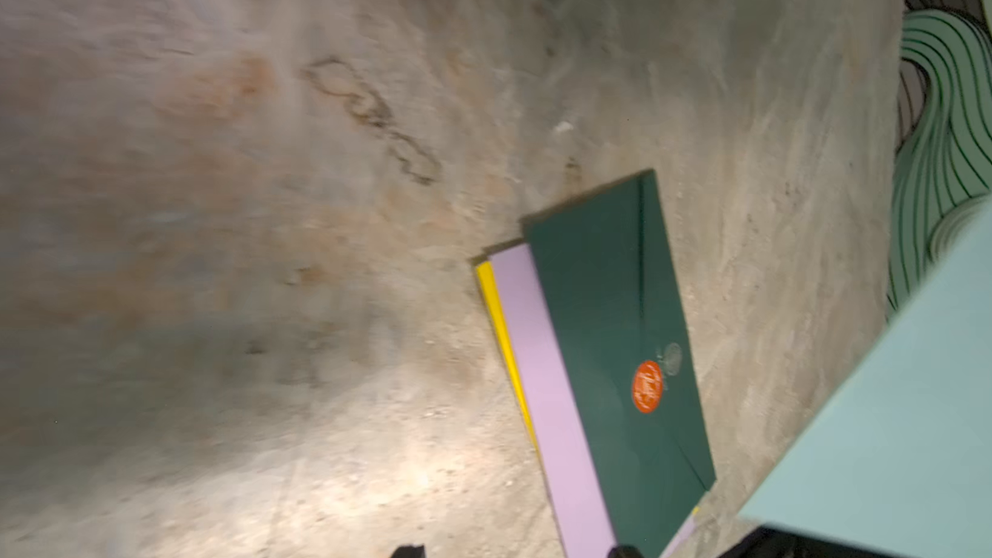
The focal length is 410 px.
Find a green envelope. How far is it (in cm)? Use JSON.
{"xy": [602, 242], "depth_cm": 23.0}
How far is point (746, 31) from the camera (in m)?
0.299
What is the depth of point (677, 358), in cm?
27.9
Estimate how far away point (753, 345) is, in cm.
33.8
